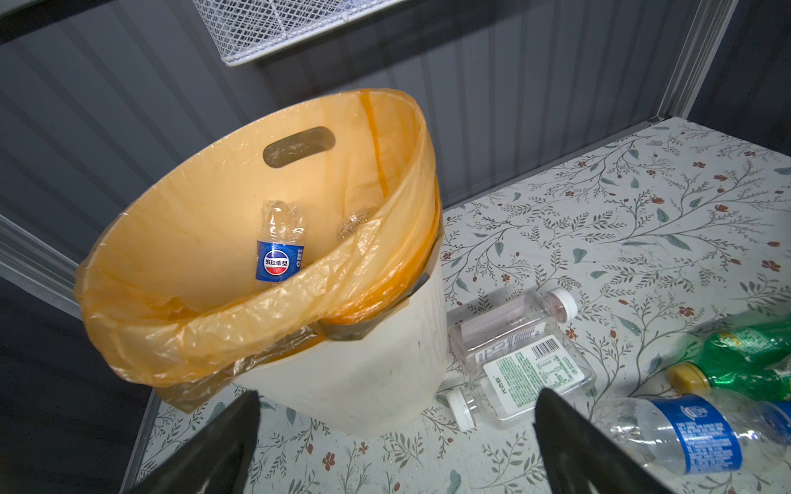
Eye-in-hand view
Input: Starting from the current fingertip position, how should the arm move in the gripper frame to reach the blue label located at [707, 436]?
(A) right 257 millimeters, down 147 millimeters, forward 75 millimeters (B) left 257 millimeters, down 147 millimeters, forward 75 millimeters (C) right 257 millimeters, up 147 millimeters, forward 75 millimeters (D) left 257 millimeters, up 147 millimeters, forward 75 millimeters
Output: A
Input: Relative to the gripper, is the green bottle on the left?
(A) No (B) Yes
Output: A
Input: Forward gap along the gripper's axis between gripper tips and the green bottle?
(A) 68 millimeters (B) 141 millimeters (C) 32 millimeters
Output: B
